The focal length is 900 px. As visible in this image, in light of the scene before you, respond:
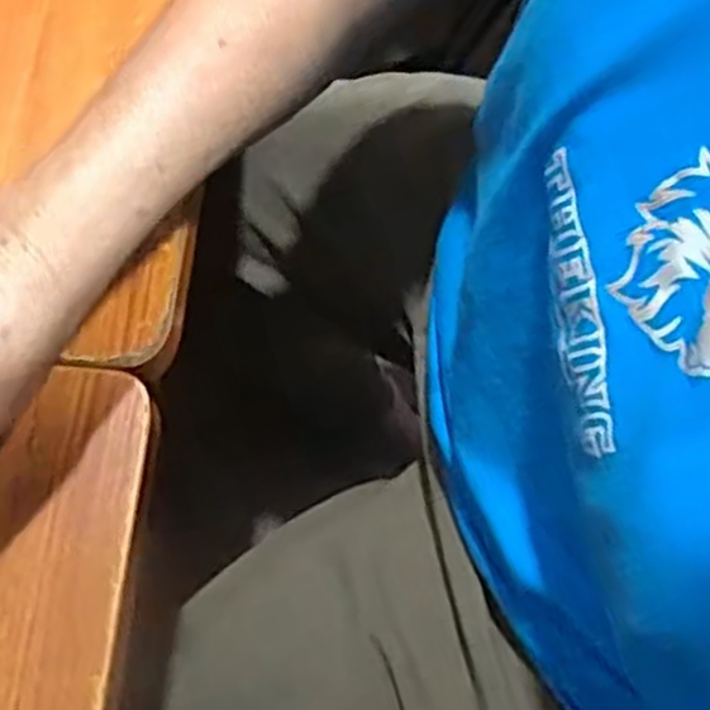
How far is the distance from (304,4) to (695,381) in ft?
0.608

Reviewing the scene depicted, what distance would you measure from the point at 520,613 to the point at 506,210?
0.187m

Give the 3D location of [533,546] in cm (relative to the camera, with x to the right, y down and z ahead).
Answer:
(6.9, 7.2, 37.8)

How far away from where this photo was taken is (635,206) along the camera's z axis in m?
0.262

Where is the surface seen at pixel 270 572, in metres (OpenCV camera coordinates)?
(-0.046, 0.110, 0.491)

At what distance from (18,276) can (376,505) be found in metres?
0.278

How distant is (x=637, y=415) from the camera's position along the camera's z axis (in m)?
0.260

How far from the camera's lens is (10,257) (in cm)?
29.1

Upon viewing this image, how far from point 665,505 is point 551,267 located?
8.1 cm

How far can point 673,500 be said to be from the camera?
0.252 m

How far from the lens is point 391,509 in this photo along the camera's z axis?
0.503 m

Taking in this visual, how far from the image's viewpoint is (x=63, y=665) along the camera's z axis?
1.102 feet

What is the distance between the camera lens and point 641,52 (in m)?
0.247

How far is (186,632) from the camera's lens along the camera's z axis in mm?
478

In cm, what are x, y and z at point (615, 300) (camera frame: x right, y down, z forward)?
(7.5, -1.8, 26.9)

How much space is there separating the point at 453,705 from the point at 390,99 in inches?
12.96

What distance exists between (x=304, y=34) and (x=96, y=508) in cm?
19.6

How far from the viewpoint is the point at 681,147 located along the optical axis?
246mm
